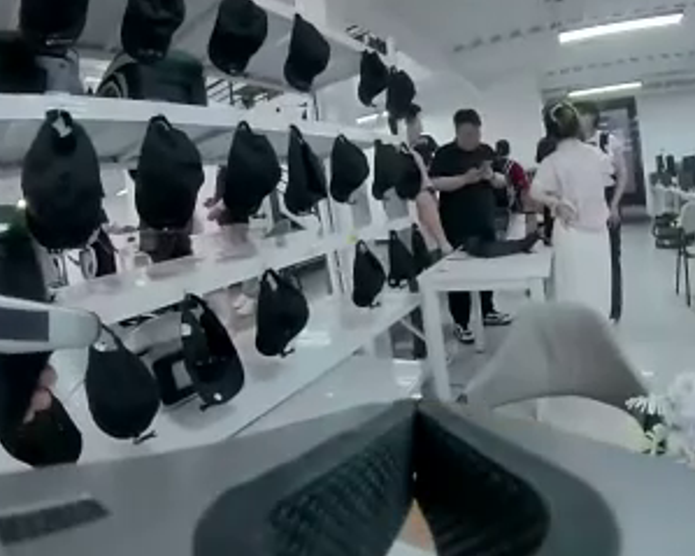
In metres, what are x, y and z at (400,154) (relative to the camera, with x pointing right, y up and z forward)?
(0.250, 0.599, 1.621)

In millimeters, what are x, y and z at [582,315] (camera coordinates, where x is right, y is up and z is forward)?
(648, -122, 848)

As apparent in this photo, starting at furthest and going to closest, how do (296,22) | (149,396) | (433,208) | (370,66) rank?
(433,208), (370,66), (296,22), (149,396)

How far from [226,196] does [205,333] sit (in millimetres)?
366

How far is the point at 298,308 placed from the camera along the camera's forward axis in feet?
3.387

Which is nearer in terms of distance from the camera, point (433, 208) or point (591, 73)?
point (433, 208)

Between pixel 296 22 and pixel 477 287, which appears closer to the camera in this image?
pixel 296 22

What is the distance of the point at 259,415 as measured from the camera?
0.982 m

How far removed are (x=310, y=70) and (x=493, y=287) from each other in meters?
1.153

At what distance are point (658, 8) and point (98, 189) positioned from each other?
4.812 m

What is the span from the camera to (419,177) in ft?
5.700

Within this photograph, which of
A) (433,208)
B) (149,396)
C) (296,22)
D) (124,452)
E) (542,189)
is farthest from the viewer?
(433,208)

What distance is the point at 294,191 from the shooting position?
111.3 centimetres

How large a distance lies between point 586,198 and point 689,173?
363.4 cm

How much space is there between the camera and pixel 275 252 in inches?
43.80

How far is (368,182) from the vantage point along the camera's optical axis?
1.566 m

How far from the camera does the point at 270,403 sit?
41.31 inches

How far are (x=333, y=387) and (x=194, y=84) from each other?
5.516ft

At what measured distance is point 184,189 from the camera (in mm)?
765

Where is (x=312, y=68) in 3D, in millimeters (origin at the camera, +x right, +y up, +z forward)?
(-146, 727, 1113)

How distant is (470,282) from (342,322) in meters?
0.611

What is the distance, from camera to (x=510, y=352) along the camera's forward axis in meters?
0.934
